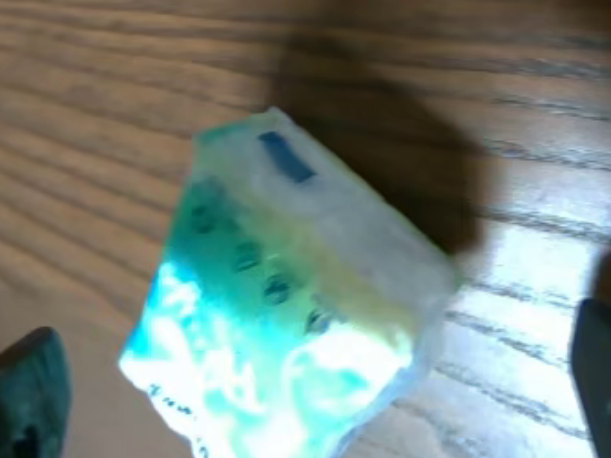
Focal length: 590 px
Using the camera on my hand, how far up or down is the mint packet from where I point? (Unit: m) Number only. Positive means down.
-0.006
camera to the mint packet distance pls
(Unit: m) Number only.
0.091
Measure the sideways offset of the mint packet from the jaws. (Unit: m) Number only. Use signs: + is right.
-0.003
